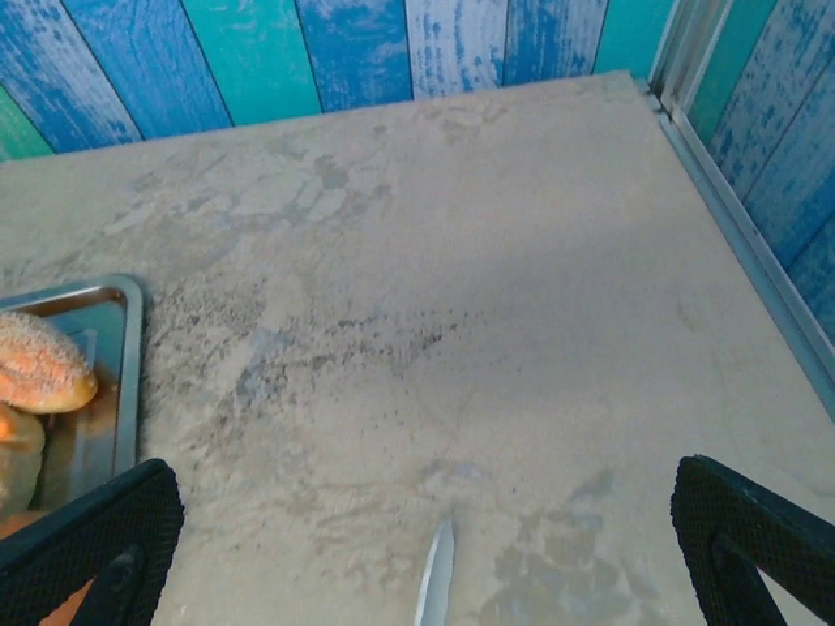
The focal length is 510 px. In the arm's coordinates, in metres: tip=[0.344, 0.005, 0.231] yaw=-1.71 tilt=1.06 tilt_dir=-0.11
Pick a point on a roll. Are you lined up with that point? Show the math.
Roll: at (39, 365)
Going straight down, the gripper lands at: (454, 585)
Gap right in the image ≈ -0.266 m
Gap up in the image ≈ 0.124 m
Image right, in the arm's axes = (cos(yaw), sin(yaw)) = (cos(-1.71), sin(-1.71)) = (-0.139, -0.990)
Image up, in the arm's axes = (-sin(yaw), cos(yaw)) = (0.990, -0.139)
Move = gap right × image right + gap up × image up = -0.266 × (-0.139, -0.990) + 0.124 × (0.990, -0.139) = (0.160, 0.246) m
Target = tip + move = (0.344, 0.005) + (0.160, 0.246) = (0.504, 0.251) m
Length of the move = √(0.160² + 0.246²) = 0.293 m
Lined up (within 0.02 m)? 0.293 ≥ 0.02, so no
